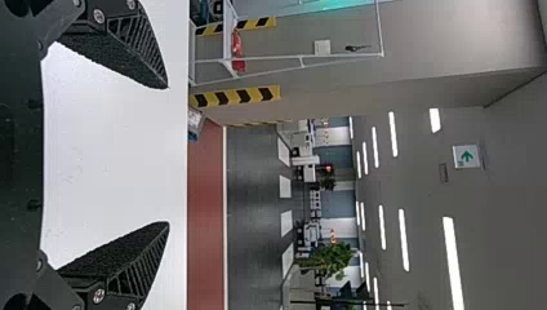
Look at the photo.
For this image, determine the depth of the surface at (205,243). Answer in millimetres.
It's about 2689 millimetres away.

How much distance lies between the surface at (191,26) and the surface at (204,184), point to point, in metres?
Roughly 1.431 metres.

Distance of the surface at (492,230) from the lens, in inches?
It's roughly 106.4 inches from the lens.

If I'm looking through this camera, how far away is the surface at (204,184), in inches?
Depth: 108.0 inches.

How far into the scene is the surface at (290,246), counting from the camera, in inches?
About 312.4 inches from the camera.

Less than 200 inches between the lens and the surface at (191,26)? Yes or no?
Yes

